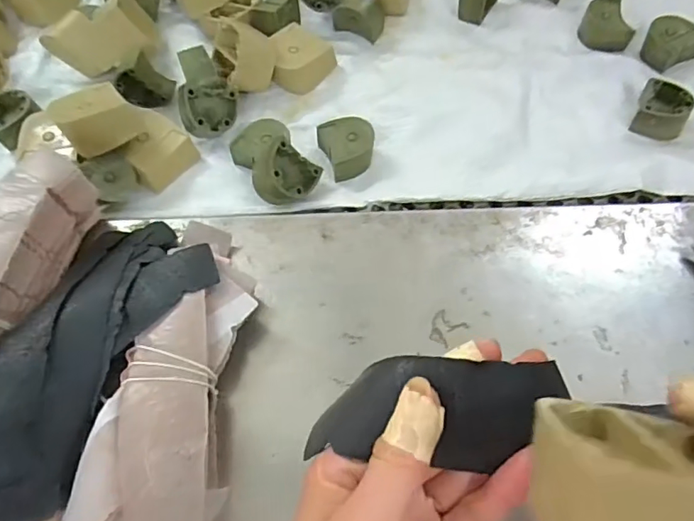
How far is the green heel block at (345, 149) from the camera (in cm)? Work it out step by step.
Edges: (346, 116), (346, 180)
Real span ≈ 5.2 cm
Apparent span = 180 − 116 = 64 px
Focal length ≈ 530 px
Distance from the camera = focal length × real span / apparent span = 530 × 5.2 / 64 = 43.1 cm
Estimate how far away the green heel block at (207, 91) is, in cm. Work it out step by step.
Edges: (202, 45), (203, 138)
Real span ≈ 7.9 cm
Apparent span = √((203 − 202)² + (138 − 45)²) = 93 px
Distance from the camera = focal length × real span / apparent span = 530 × 7.9 / 93 = 45.0 cm
